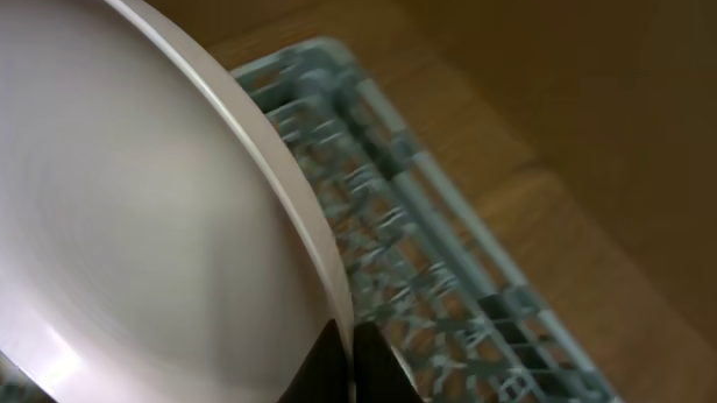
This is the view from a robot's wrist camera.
pixel (x=299, y=36) depth = 520 mm
pixel (x=30, y=231) z-depth = 138 mm
proximity winner pixel (x=462, y=393) vs pixel (x=13, y=251) = pixel (x=13, y=251)
pixel (x=451, y=96) observed depth = 552 mm
